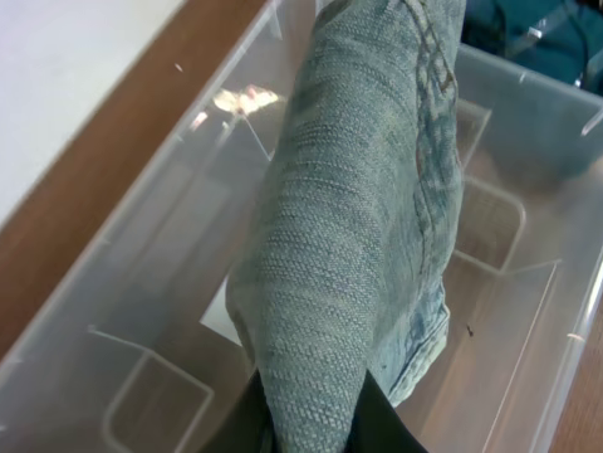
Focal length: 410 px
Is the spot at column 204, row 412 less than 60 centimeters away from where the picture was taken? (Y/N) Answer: Y
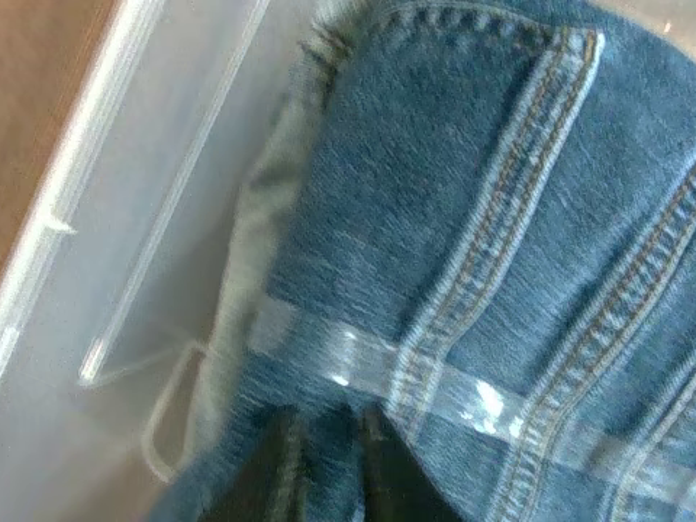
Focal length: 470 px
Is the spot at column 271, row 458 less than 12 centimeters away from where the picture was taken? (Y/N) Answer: Y
